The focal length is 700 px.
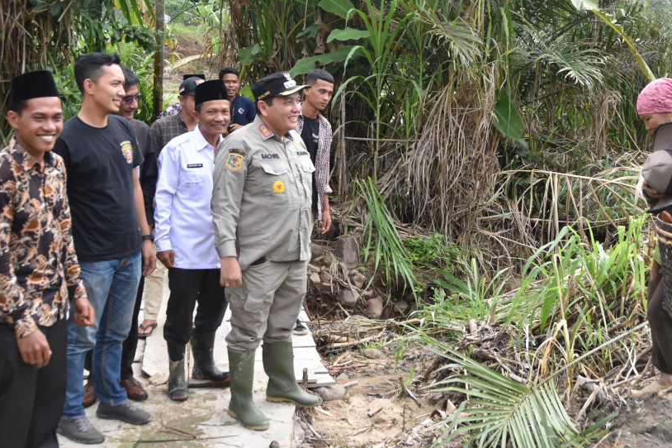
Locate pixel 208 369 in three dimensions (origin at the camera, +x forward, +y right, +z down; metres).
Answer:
(4.25, -0.76, 0.87)

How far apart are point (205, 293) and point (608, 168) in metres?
4.60

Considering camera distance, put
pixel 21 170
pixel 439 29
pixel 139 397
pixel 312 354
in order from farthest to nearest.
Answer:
pixel 439 29 → pixel 312 354 → pixel 139 397 → pixel 21 170

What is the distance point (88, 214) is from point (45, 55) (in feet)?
7.76

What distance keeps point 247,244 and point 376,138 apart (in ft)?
11.3

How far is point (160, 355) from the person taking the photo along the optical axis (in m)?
4.70

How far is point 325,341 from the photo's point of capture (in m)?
5.66

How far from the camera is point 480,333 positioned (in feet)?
14.7

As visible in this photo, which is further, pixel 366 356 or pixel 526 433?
pixel 366 356

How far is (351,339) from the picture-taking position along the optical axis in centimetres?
567

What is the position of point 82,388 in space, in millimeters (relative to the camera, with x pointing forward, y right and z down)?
(3491, -1240, 804)

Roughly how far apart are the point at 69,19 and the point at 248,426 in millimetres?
3290

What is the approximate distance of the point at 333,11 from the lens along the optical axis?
6548 mm

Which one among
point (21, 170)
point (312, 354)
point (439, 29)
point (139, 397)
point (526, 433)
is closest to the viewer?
point (21, 170)

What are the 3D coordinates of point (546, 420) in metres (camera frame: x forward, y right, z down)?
(3.47, 1.03, 0.96)

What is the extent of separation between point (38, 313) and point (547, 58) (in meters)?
5.56

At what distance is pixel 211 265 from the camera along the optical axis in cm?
389

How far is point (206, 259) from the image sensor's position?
388 centimetres

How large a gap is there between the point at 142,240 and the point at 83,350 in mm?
679

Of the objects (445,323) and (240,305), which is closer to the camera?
(240,305)

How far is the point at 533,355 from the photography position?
401 centimetres

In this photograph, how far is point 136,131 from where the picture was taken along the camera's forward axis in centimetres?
424

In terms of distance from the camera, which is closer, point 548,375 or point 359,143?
point 548,375
